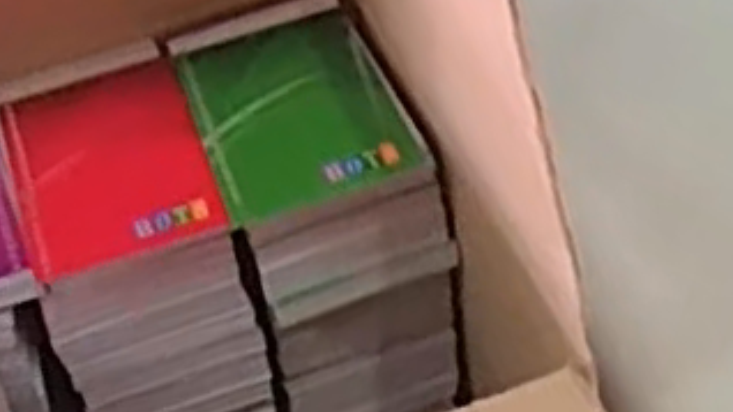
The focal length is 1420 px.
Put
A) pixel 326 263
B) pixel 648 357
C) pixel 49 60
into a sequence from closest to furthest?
pixel 648 357 → pixel 326 263 → pixel 49 60

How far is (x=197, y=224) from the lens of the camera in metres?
0.55

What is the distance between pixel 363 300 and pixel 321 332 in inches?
1.01

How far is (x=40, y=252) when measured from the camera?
0.54 meters

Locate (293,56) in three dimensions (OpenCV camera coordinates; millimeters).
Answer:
(-31, -64, 613)

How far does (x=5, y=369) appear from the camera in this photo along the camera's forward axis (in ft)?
1.82

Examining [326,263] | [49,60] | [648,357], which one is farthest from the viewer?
[49,60]

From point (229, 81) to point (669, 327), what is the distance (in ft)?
0.73

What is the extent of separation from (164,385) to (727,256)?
23.6 cm

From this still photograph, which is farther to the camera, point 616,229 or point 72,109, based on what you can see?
point 72,109

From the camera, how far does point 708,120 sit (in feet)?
1.89

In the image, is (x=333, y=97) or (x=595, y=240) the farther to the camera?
(x=333, y=97)

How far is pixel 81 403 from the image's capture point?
0.59 meters

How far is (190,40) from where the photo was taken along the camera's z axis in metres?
0.63

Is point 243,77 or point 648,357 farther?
point 243,77

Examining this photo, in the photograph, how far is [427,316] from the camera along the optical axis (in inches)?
24.43

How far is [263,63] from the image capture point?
2.019ft

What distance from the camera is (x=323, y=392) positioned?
2.054ft

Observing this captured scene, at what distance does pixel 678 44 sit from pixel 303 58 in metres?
0.16

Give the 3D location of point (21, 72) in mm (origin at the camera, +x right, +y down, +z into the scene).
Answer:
(-154, -60, 633)

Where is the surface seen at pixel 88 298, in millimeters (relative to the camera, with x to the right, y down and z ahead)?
(-109, 36, 552)

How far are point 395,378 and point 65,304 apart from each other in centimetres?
15.7

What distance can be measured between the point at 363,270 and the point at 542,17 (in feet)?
0.46
